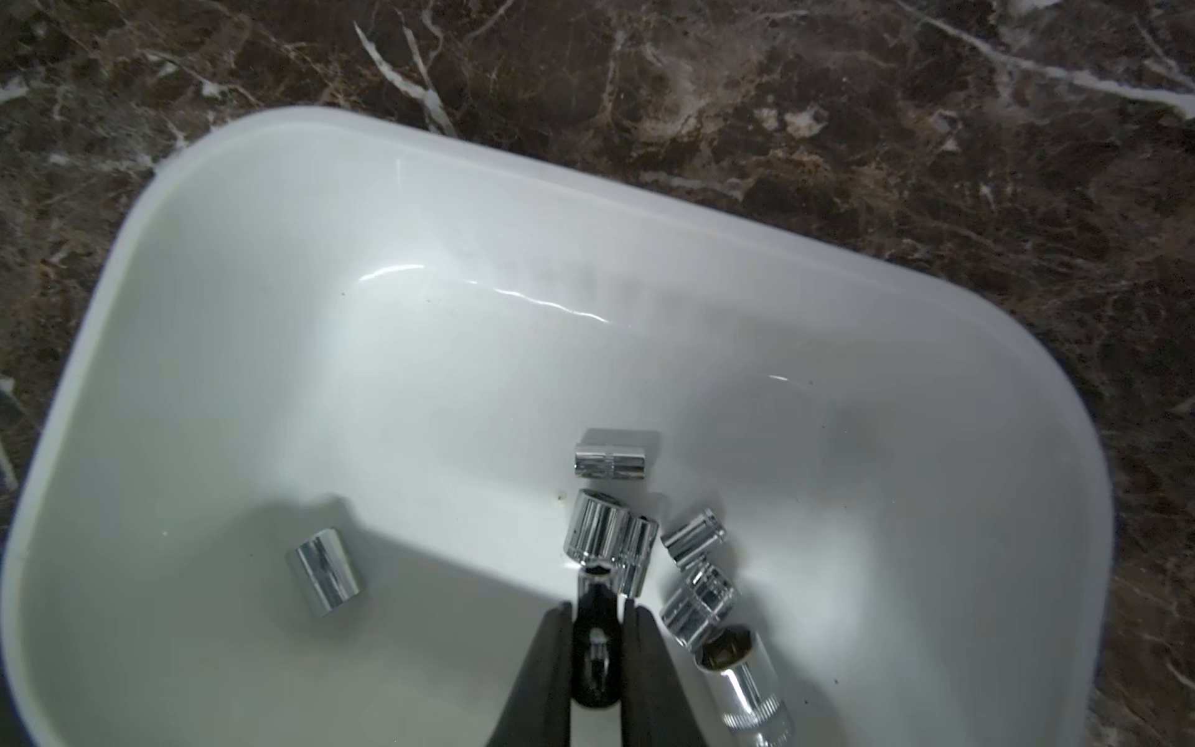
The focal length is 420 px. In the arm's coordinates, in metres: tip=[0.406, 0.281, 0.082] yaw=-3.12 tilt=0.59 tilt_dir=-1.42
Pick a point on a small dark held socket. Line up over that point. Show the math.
Small dark held socket: at (594, 582)
Going straight down, the gripper lands at: (594, 621)
Offset right in the picture ≈ 0.000 m
Offset up in the picture ≈ 0.007 m
Picture right, in the arm's axes = (cos(yaw), sin(yaw)) = (cos(-3.12), sin(-3.12)) = (-1.000, -0.022)
Picture up, in the arm's axes = (-sin(yaw), cos(yaw)) = (0.022, -1.000)
Move = offset right * picture right + offset up * picture up = 0.000 * (-1.000, -0.022) + 0.007 * (0.022, -1.000) = (0.000, -0.007) m
Target = tip + move = (0.406, 0.281) + (0.000, -0.007) = (0.406, 0.274) m
Length of the move = sqrt(0.000^2 + (-0.007)^2) = 0.007 m
Lined up before the move (within 0.02 m)? 0.007 < 0.02, so yes
